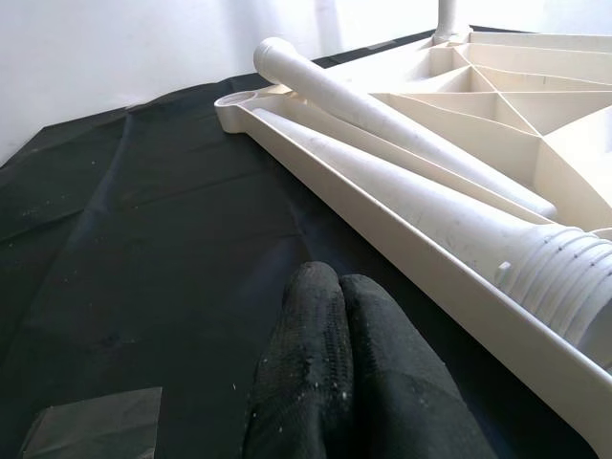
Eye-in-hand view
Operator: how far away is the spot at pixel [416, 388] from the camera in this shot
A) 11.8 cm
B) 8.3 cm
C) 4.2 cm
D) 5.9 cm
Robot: D) 5.9 cm
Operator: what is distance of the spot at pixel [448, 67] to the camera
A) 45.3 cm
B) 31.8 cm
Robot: A) 45.3 cm
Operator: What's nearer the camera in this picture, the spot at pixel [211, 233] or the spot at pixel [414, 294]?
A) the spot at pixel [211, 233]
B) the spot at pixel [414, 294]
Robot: B) the spot at pixel [414, 294]
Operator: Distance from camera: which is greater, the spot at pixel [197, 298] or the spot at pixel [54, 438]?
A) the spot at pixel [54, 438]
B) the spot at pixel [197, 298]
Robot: B) the spot at pixel [197, 298]
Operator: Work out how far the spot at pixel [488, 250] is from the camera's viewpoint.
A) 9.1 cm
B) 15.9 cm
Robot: B) 15.9 cm
